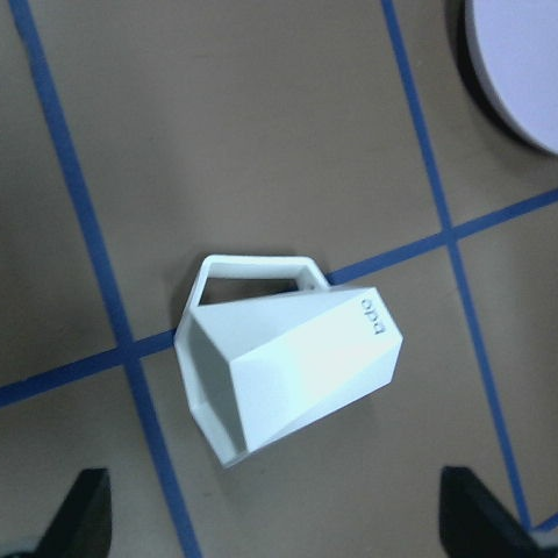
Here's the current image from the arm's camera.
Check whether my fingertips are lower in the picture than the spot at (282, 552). no
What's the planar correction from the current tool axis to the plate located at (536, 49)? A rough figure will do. 9 inches right / 8 inches up
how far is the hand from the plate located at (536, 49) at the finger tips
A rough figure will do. 16 inches
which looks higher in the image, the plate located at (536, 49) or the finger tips the plate located at (536, 49)
